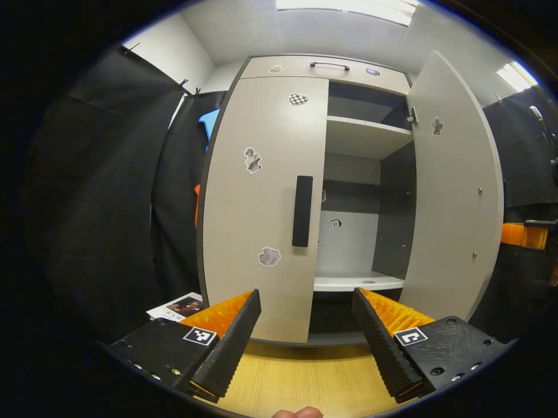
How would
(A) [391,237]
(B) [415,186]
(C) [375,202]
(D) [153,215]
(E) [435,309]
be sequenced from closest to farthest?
(E) [435,309] → (B) [415,186] → (A) [391,237] → (C) [375,202] → (D) [153,215]

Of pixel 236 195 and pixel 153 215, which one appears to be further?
pixel 153 215

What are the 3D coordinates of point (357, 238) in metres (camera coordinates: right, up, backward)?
(0.288, -0.125, -0.639)

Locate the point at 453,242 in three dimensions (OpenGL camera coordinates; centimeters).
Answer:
(29.9, -6.9, -21.3)

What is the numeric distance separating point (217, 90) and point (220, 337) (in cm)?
128.4

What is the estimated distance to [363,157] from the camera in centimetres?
61.1

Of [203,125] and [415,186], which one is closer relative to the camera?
[415,186]

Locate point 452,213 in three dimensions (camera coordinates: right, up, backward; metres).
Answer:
(0.302, -0.008, -0.221)

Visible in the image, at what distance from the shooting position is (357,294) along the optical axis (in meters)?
0.124

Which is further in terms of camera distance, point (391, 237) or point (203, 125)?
point (203, 125)

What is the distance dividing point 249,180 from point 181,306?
1.908ft

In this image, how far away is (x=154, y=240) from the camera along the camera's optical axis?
2.605ft

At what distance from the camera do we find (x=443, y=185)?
24.8cm

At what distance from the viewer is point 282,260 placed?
0.367 meters

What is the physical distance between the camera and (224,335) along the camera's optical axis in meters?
0.075

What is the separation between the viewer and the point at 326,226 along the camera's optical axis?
0.654m

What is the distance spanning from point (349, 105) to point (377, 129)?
184 mm

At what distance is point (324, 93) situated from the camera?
0.366 meters

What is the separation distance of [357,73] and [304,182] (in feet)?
1.367

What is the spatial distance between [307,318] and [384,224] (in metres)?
0.431

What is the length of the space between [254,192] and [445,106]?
1.480 ft

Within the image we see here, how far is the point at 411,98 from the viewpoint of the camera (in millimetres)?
316

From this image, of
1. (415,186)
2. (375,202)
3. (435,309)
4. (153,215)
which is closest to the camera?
(435,309)
